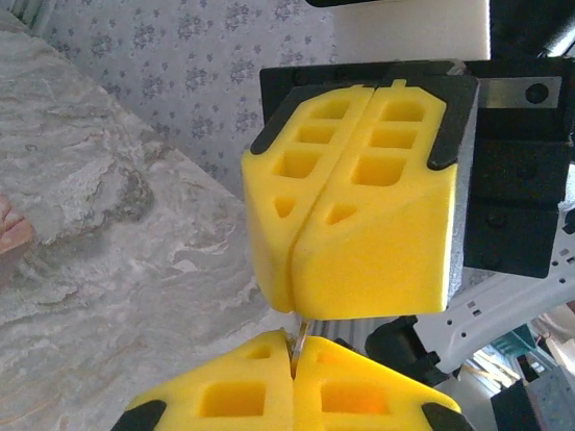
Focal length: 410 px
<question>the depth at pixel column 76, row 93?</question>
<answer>0.629 m</answer>
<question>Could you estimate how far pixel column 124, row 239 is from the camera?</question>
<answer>0.485 m</answer>
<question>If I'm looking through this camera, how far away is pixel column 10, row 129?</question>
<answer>0.488 m</answer>
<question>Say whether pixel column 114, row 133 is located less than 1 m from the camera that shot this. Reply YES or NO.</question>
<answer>YES</answer>
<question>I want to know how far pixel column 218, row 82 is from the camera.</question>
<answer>0.717 m</answer>
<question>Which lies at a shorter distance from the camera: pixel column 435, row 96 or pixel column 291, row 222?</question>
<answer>pixel column 291, row 222</answer>
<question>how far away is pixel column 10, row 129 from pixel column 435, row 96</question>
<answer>0.541 m</answer>
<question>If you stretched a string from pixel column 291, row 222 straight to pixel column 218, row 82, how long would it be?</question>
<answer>0.690 m</answer>
